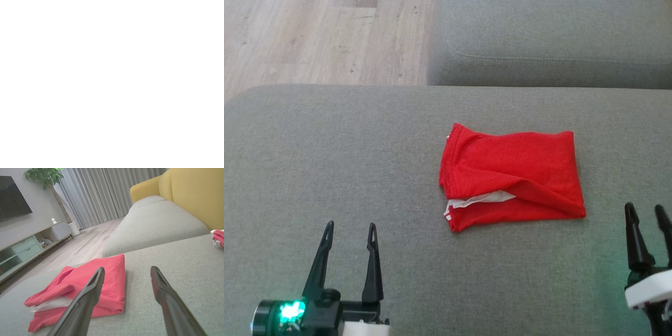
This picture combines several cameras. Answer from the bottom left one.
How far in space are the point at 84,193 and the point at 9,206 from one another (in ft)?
6.24

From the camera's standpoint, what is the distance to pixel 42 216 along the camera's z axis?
285.8 cm

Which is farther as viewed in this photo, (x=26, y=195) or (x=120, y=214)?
(x=120, y=214)

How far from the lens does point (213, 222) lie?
48.7cm

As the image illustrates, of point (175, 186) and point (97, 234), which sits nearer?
point (175, 186)

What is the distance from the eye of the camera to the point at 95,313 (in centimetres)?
20.3

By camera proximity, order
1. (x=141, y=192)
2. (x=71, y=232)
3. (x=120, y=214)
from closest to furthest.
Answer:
1. (x=141, y=192)
2. (x=71, y=232)
3. (x=120, y=214)

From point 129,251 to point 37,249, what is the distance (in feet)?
7.08

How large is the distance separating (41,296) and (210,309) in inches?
12.52

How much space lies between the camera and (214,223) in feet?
1.57

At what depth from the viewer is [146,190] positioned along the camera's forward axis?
2.37 meters

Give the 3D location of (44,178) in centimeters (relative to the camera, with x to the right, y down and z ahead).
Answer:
(-148.4, -162.0, 279.3)

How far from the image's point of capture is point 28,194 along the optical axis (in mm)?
2664

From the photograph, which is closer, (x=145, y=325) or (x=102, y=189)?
(x=145, y=325)

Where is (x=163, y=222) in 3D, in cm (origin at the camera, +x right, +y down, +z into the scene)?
(27.2, -15.9, 59.5)

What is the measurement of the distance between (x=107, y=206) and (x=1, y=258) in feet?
8.81

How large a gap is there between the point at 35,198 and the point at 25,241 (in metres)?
1.26

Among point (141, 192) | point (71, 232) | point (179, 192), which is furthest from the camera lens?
point (71, 232)

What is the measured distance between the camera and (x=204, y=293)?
0.16 meters

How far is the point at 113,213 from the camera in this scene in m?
3.57

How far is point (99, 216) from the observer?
372.9 cm

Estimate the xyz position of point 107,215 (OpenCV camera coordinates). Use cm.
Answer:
(-13.4, -109.6, 365.8)

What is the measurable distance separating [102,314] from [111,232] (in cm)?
218.0
